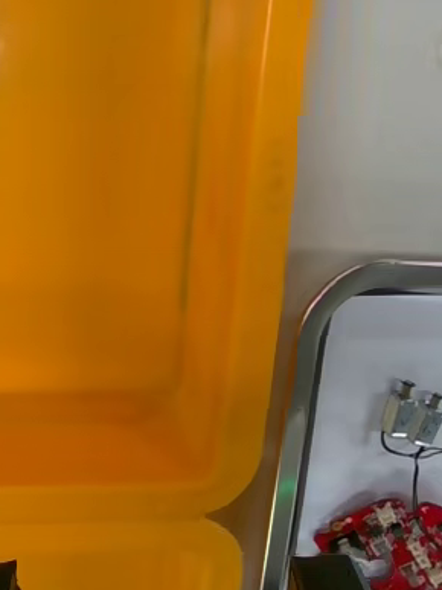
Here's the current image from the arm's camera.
### What distance separates point (384, 235) from the camera?
287 mm.

### Estimate depth: point (272, 456).
306 mm.

### Find the distance between point (264, 558) and the camera.
296 mm.

### Which is nearer to us in this shot, point (16, 282) or point (28, 538)?
Point (28, 538).

### Estimate the camera's range to point (325, 307).
258 mm.

